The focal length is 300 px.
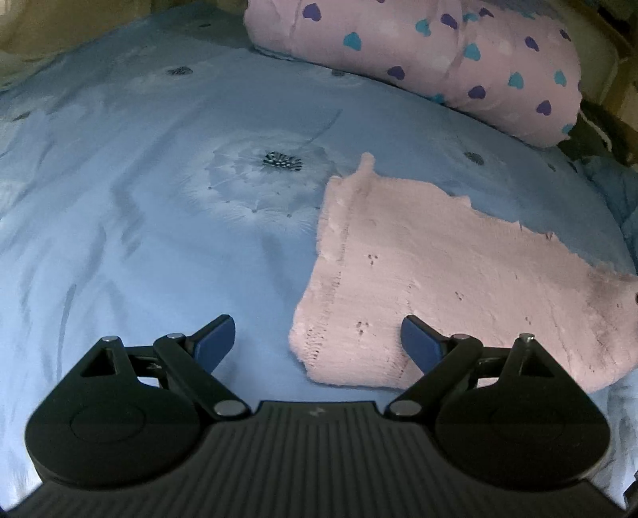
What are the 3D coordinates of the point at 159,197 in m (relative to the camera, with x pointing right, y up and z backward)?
(-0.154, 0.053, -0.256)

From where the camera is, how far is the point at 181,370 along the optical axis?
0.247 feet

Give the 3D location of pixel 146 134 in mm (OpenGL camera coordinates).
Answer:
(-223, 153, -319)

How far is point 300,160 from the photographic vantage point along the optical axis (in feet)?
1.095

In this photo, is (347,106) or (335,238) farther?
(347,106)

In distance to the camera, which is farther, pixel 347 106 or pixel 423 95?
pixel 423 95

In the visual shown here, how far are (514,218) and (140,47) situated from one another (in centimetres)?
95.8

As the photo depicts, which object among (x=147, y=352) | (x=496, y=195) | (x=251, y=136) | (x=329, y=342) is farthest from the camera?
(x=496, y=195)

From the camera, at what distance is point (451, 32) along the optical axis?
0.467 m

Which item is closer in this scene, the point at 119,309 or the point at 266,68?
the point at 119,309

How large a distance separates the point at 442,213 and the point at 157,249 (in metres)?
0.283

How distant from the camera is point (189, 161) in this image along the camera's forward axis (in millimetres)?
297

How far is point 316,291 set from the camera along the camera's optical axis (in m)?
0.186

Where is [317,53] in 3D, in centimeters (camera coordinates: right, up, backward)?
(-0.5, 45.0, -57.2)

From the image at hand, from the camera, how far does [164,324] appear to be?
7.25 inches

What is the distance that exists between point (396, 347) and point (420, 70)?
0.613 m

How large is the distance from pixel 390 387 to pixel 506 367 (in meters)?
0.112

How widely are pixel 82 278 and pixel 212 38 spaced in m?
0.839

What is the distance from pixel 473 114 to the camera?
607 mm

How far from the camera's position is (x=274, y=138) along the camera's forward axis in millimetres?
359

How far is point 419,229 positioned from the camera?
266mm

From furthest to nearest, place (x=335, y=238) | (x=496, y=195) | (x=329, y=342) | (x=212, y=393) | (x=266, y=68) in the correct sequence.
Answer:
(x=266, y=68) → (x=496, y=195) → (x=335, y=238) → (x=329, y=342) → (x=212, y=393)

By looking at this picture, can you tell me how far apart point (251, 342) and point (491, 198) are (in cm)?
39.5
